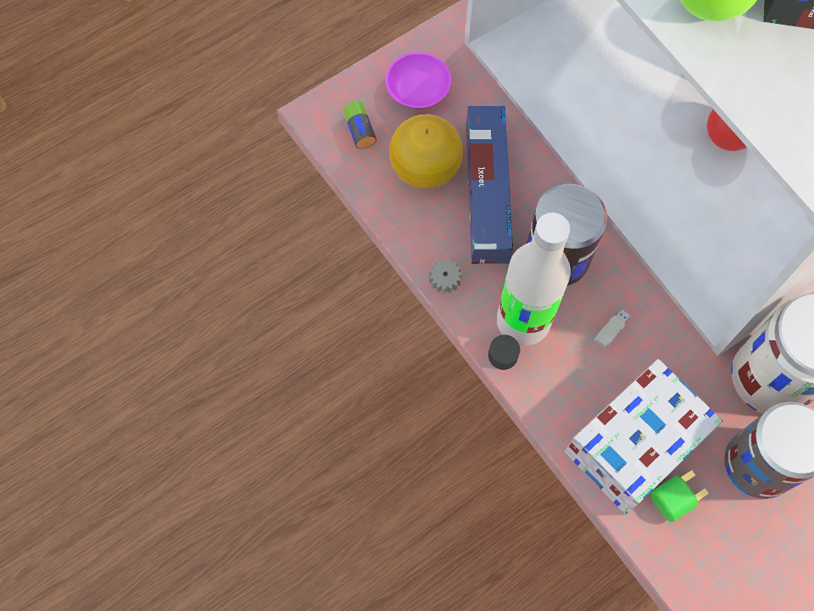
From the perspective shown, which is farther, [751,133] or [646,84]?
[646,84]

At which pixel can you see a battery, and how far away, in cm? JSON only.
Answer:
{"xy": [359, 125], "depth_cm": 116.9}

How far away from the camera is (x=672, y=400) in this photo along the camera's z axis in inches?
39.80

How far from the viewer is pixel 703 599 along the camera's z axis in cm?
100.2

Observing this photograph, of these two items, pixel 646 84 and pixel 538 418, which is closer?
pixel 538 418

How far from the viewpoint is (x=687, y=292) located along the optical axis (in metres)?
1.113

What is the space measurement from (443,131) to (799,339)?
43.0 cm

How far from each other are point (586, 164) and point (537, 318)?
9.62 inches

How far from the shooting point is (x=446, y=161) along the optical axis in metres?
1.111

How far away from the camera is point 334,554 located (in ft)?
5.971

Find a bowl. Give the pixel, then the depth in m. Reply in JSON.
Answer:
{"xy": [418, 80], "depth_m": 1.218}

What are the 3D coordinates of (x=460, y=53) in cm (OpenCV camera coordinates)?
(6.6, -31.0, 123.7)

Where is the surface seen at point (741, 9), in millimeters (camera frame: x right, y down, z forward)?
(280, -247, 844)

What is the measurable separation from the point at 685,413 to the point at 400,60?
0.535m

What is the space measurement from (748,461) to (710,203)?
31.9 cm

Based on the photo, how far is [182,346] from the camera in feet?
6.443

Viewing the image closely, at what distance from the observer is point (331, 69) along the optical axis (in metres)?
2.200

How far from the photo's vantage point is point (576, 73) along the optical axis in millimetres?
1217

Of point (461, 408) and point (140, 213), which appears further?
point (140, 213)
